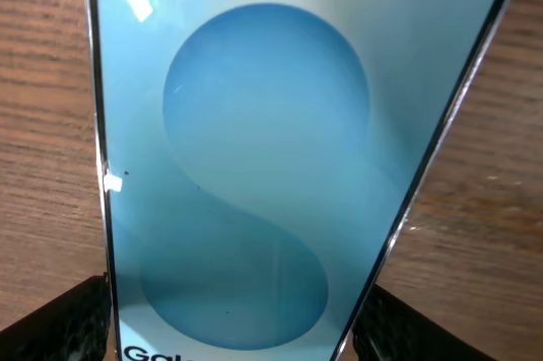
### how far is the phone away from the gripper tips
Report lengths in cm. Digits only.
5.9

